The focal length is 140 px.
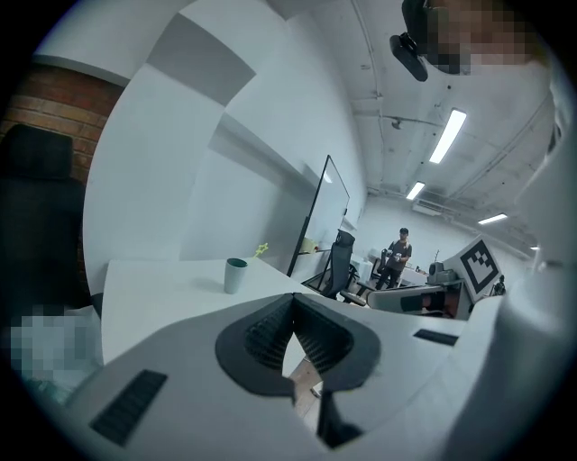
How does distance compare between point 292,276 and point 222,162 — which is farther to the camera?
point 292,276

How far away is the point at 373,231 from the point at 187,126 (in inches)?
208.85

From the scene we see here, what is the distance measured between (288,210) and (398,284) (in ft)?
14.031

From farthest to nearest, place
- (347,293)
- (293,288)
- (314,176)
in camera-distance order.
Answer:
(314,176)
(347,293)
(293,288)

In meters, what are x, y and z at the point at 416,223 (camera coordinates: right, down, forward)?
(4.479, -0.190, 3.762)

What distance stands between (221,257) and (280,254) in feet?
2.300

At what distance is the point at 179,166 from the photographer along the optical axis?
411mm

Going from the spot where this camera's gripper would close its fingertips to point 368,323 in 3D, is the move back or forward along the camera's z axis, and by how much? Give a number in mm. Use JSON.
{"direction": "back", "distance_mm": 56}

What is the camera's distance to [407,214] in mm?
3943

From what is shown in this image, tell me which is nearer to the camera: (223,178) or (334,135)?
(223,178)

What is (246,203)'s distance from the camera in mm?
936

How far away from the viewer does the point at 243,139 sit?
72.8cm

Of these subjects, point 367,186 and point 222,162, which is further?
point 367,186

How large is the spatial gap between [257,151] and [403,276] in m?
4.848

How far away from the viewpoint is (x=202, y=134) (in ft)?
1.413

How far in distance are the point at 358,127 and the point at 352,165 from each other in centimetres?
76.2

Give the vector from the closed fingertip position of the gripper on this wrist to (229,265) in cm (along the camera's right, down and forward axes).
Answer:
(-21.0, 6.8, 31.9)

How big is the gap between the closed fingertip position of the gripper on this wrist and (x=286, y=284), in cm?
61.6

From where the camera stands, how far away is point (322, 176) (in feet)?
3.463

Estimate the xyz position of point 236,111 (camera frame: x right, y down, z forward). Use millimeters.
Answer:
(-257, -576, 515)

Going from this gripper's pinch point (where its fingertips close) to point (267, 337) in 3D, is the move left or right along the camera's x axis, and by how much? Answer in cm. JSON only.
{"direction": "left", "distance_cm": 2.1}

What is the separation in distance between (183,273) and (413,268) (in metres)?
5.476

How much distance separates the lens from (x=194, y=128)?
0.395m

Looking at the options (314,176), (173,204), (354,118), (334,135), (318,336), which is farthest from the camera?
(354,118)

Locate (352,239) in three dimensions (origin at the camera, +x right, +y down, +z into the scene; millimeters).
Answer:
(714, 112, 1452)

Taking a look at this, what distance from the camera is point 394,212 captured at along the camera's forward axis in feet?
13.686

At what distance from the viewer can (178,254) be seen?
1.628 feet
